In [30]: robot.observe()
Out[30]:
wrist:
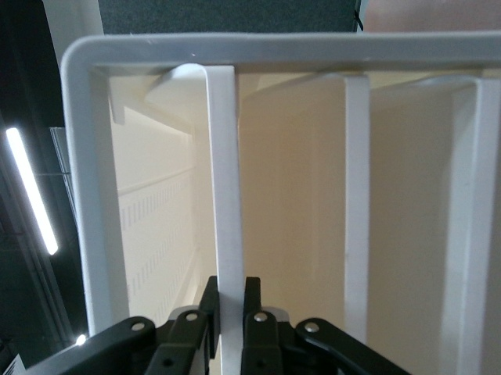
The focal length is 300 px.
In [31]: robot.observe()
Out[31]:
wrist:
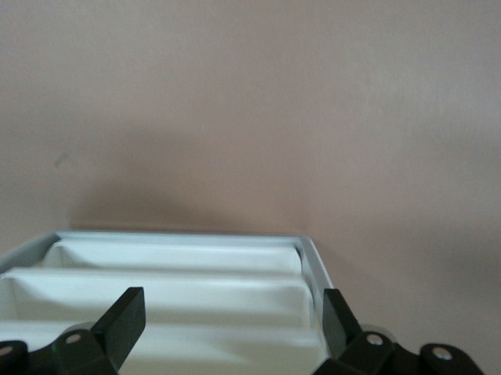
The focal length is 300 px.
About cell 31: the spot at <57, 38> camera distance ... 288 mm.
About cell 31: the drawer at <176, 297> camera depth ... 251 mm.
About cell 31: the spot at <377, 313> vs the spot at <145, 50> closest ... The spot at <145, 50>.
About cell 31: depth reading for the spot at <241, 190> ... 320 mm.
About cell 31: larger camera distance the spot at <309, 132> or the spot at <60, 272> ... The spot at <309, 132>.
